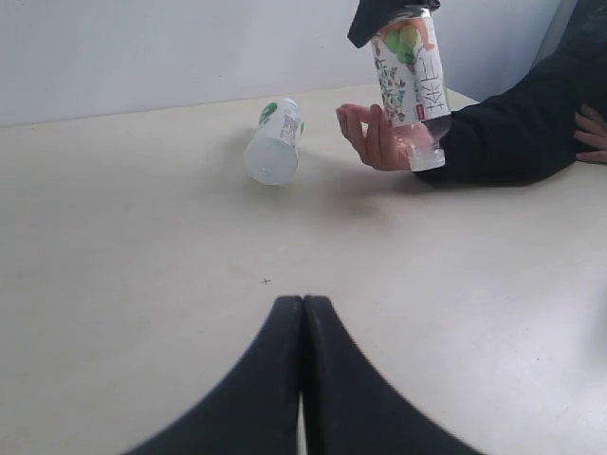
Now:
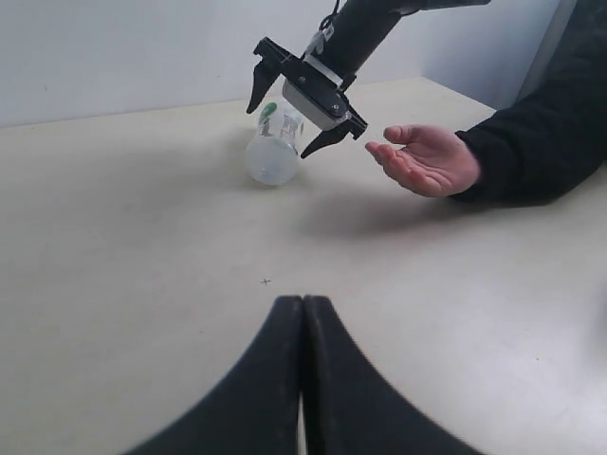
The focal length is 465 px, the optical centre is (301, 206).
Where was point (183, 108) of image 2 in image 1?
[184, 108]
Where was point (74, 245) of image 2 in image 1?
[75, 246]
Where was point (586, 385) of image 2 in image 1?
[585, 384]
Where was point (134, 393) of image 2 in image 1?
[134, 394]
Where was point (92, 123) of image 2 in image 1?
[93, 124]
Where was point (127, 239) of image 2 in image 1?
[128, 239]
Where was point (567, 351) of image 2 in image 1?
[567, 350]
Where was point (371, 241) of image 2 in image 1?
[371, 240]
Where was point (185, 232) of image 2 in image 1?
[186, 233]
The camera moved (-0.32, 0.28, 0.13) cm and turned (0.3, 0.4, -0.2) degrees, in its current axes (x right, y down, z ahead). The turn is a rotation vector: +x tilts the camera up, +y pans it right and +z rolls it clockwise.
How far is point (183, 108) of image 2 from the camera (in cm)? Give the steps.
Same point in image 1: (184, 108)
Lens distortion: small
Corrected for the turn = (184, 108) rotated by (-0.3, -0.4, 0.2) degrees = (181, 110)
Shift in x = 181 − 183 = -2 px, too small to triangulate
Depth by eye ≈ 72.0 cm
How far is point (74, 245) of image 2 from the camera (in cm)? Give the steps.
Same point in image 1: (75, 246)
Lens distortion: small
Corrected for the turn = (75, 246) rotated by (-0.3, -0.4, 0.2) degrees = (71, 248)
Shift in x = 71 − 74 = -3 px, too small to triangulate
Depth by eye ≈ 43.2 cm
